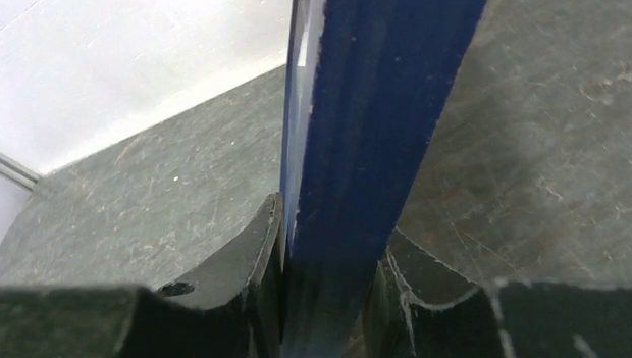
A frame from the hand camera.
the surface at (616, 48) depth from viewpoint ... 33.5 cm
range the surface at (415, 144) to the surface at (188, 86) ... 69.6 cm
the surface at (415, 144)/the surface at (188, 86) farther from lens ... the surface at (188, 86)
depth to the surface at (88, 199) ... 72.0 cm
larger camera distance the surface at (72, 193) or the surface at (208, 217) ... the surface at (72, 193)
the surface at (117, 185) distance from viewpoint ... 69.3 cm
